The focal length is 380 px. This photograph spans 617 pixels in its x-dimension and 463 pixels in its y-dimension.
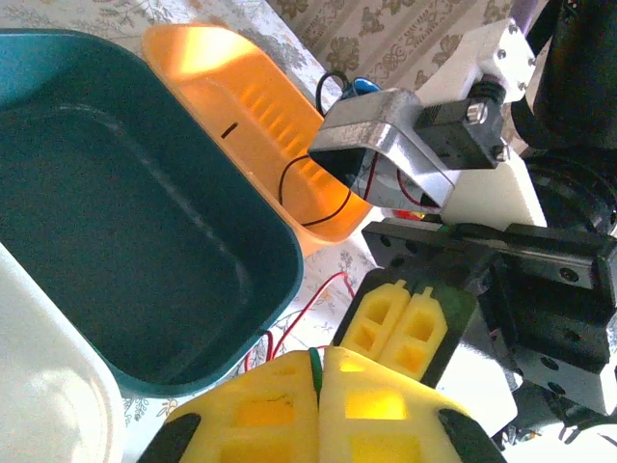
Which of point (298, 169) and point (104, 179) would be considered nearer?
point (104, 179)

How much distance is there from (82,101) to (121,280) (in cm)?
15.2

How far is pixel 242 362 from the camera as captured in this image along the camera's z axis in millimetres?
283

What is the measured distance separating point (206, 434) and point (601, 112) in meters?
0.173

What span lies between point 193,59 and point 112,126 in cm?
12.2

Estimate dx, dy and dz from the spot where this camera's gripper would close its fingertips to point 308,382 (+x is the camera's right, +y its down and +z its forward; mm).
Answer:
(-3, -5, -20)

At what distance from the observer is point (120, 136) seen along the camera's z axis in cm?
31.3

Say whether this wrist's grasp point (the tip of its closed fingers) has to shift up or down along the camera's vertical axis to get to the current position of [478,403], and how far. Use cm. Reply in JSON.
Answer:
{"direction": "down", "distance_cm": 2.3}

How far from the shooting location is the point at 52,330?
162 millimetres

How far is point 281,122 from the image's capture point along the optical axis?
0.431 m

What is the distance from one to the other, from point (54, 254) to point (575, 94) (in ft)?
0.957

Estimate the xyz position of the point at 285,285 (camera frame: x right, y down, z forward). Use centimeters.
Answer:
(-1.9, 3.9, 27.4)

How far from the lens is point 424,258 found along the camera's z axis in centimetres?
15.5

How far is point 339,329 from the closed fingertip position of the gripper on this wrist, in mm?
62

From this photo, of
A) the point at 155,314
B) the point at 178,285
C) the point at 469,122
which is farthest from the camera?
the point at 178,285

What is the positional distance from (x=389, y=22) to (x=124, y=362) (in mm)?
627

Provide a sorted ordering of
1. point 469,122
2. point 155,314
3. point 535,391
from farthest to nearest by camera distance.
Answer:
1. point 535,391
2. point 155,314
3. point 469,122

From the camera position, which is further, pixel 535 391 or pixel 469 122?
pixel 535 391

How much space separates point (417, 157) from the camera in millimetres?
113

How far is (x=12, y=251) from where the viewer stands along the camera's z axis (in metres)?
0.224

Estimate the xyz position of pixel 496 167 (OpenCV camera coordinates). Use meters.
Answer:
(0.056, -0.020, 0.114)

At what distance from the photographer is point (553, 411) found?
0.387m

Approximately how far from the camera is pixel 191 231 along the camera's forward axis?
309mm

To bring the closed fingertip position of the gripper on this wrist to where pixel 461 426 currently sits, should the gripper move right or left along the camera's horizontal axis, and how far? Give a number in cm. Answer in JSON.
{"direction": "right", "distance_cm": 2.2}

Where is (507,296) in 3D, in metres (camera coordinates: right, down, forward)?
(0.071, 0.023, 0.135)

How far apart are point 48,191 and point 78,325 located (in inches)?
3.84

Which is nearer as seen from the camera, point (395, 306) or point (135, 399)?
point (395, 306)
